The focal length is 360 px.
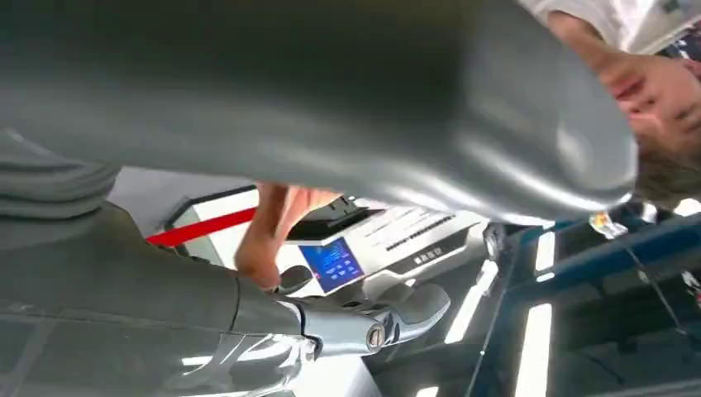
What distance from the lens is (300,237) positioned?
128.0cm

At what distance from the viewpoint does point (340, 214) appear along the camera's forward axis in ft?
4.468
